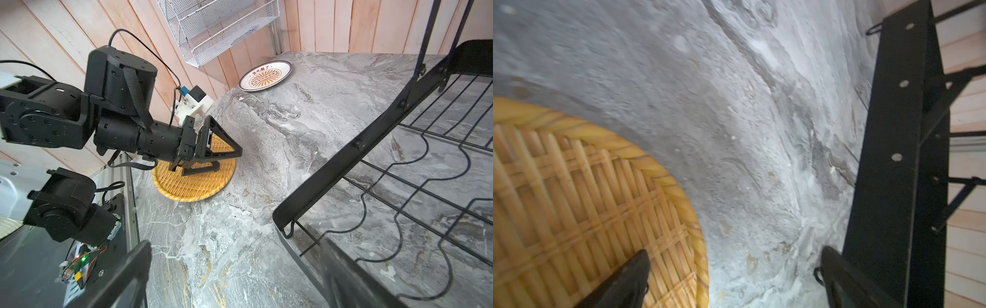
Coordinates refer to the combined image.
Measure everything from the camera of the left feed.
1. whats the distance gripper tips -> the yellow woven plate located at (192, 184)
27.7 centimetres
